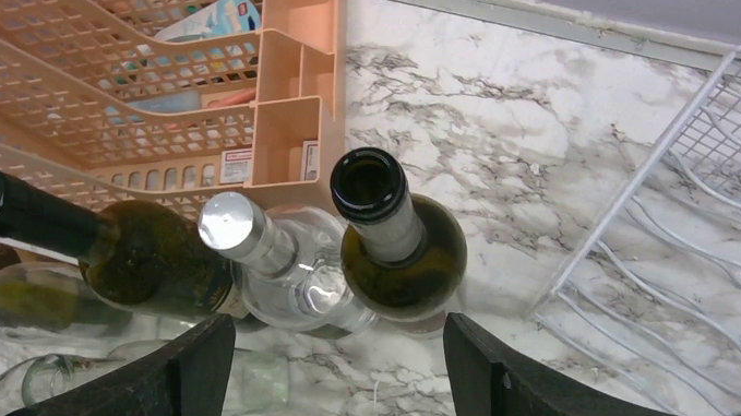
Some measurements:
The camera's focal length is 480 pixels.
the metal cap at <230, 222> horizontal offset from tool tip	0.060 m left
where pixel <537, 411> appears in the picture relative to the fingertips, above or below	below
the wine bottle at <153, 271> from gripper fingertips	0.186 m
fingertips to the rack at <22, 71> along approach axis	0.287 m
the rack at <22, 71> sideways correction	0.270 m left
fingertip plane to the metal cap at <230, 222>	0.093 m
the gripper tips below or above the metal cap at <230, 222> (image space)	below
